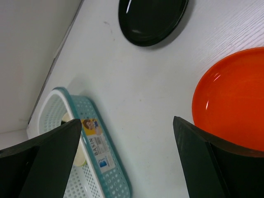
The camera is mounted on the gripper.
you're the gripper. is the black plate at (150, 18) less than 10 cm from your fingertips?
No
